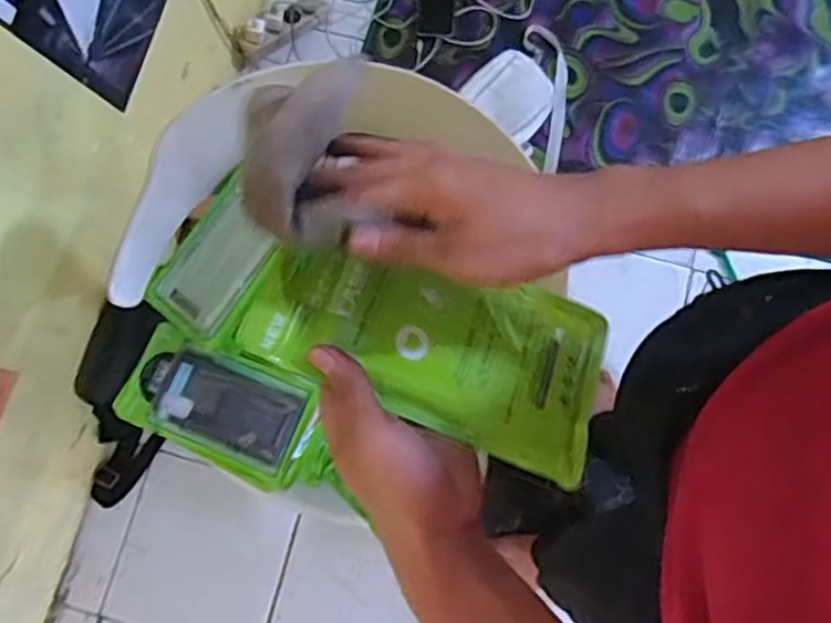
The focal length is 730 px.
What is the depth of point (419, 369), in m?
0.42
